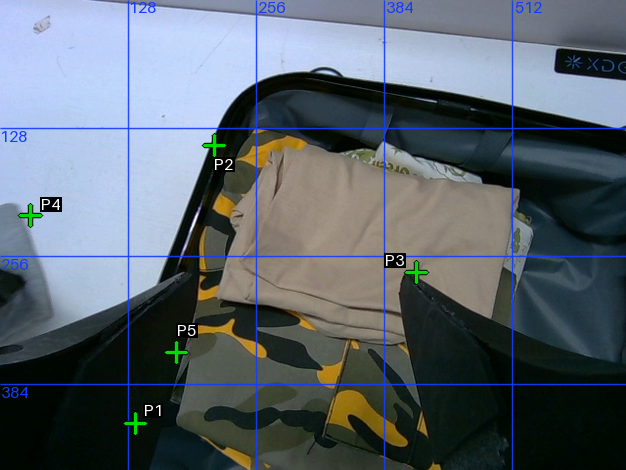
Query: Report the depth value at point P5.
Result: roughly 12.8 cm
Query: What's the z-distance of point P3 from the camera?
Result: roughly 31.7 cm
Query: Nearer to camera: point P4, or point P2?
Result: point P2
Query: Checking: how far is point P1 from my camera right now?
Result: roughly 10.0 cm
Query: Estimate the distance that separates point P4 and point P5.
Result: roughly 50.0 cm
